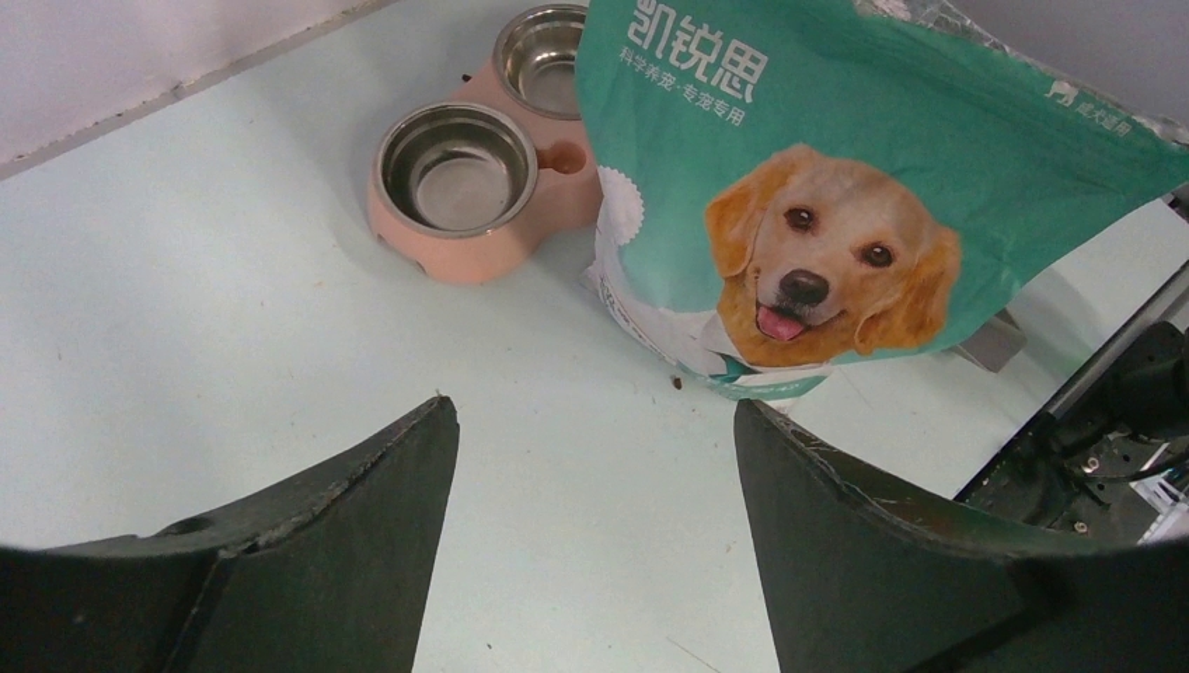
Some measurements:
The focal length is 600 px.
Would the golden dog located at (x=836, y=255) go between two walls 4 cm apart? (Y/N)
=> N.
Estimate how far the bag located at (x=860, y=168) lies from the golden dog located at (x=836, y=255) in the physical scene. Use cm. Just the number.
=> 4.1
